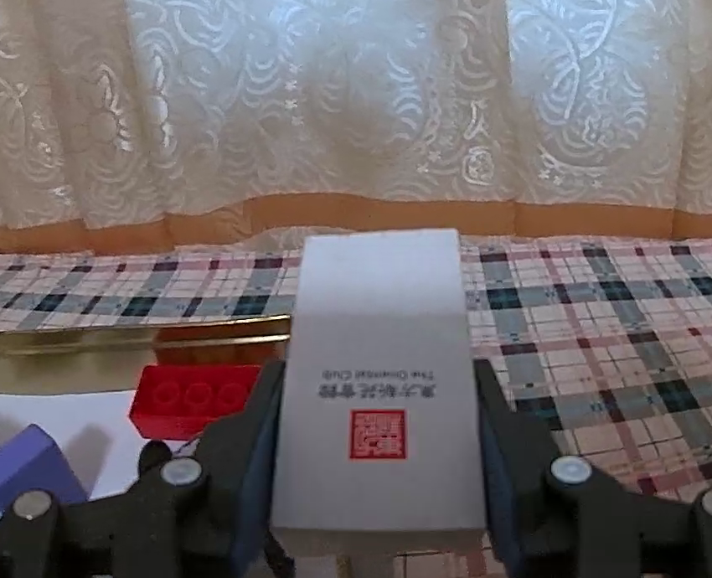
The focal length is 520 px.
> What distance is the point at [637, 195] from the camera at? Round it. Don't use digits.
Thirty-seven centimetres
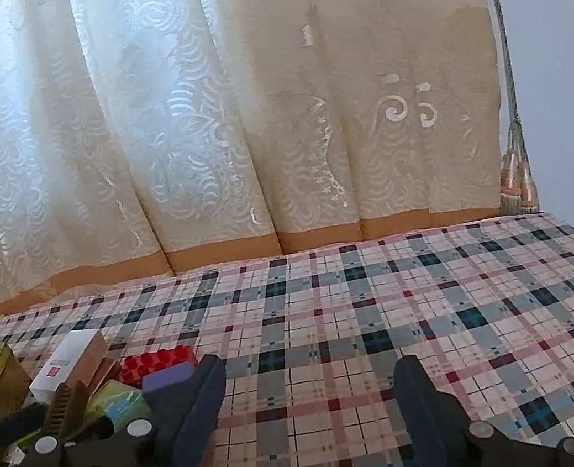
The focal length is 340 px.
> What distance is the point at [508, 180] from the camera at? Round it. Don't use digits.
Forty-one centimetres
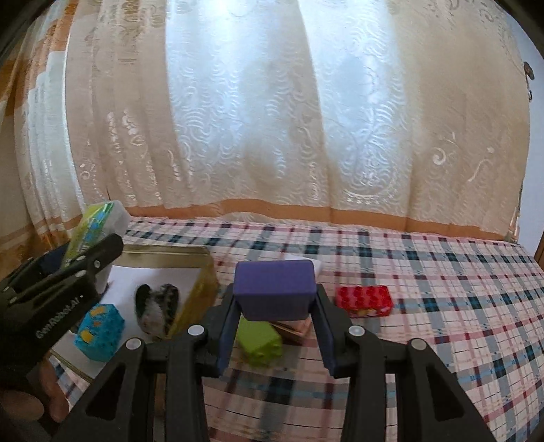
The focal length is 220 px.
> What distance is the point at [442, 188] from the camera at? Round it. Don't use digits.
Twenty-nine centimetres
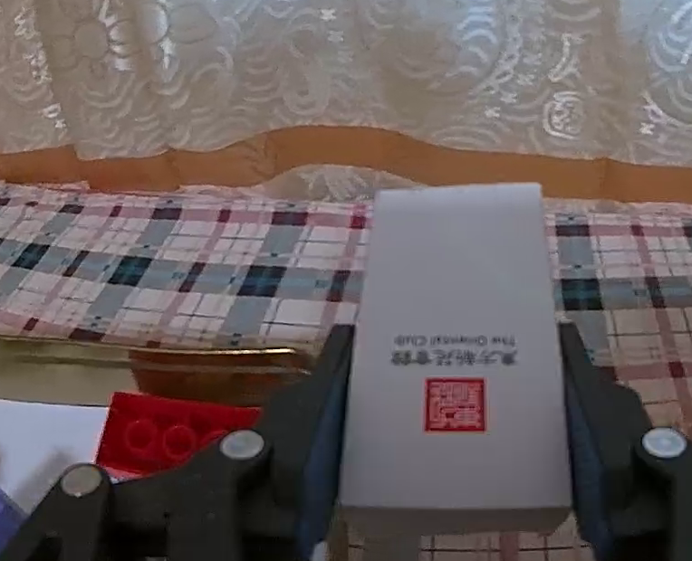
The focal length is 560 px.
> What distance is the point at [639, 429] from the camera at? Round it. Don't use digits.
Eight centimetres
